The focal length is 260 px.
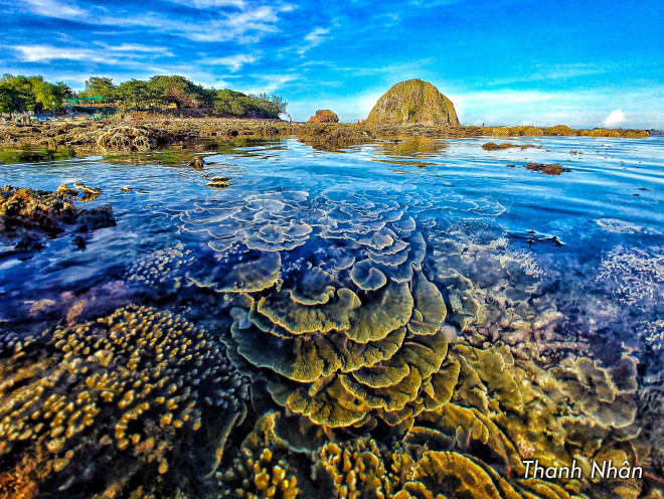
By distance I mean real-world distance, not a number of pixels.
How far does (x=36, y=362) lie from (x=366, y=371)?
8.36 ft

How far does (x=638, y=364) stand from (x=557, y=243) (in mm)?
2510

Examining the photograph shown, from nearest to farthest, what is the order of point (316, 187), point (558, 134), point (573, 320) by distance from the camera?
1. point (573, 320)
2. point (316, 187)
3. point (558, 134)

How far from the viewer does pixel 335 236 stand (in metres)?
4.38

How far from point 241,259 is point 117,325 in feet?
5.11

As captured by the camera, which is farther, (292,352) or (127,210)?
(127,210)

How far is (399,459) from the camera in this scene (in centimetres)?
183

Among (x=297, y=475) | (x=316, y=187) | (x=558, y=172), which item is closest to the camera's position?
(x=297, y=475)

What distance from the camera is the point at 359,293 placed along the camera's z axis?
3111mm

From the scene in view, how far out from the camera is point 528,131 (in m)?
41.1

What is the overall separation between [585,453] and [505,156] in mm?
17126

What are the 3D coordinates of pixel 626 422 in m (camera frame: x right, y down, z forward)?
(2.23, 1.31, 1.98)

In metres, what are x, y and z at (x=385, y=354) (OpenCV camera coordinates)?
(0.49, 0.96, 2.40)

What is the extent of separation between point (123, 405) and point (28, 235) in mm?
4147

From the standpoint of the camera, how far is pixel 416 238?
14.5 feet

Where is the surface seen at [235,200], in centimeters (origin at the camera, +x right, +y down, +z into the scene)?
(-219, -111, 598)

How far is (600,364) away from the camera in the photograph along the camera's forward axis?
7.75 feet

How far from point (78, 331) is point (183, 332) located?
2.69 feet

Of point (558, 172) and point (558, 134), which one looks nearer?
point (558, 172)

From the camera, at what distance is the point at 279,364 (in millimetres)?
2260

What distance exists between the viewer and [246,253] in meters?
3.81

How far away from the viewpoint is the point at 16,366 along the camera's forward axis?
192cm

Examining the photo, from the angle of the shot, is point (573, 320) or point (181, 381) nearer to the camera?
point (181, 381)
